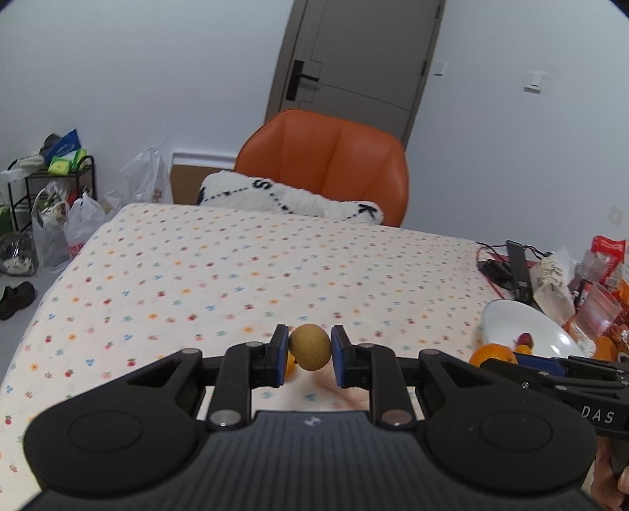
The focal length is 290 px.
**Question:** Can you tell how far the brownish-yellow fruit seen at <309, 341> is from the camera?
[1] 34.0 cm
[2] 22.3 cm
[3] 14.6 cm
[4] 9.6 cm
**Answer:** 3

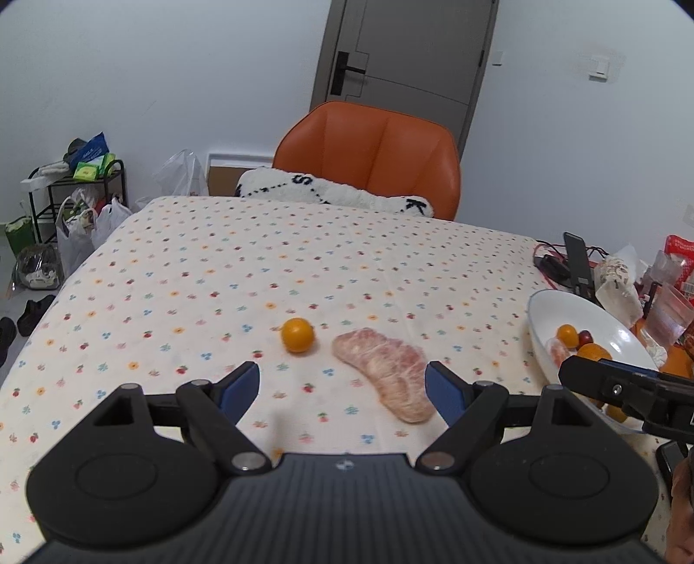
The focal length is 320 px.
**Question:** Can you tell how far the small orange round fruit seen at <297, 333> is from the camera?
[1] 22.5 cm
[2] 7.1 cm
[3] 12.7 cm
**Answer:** 1

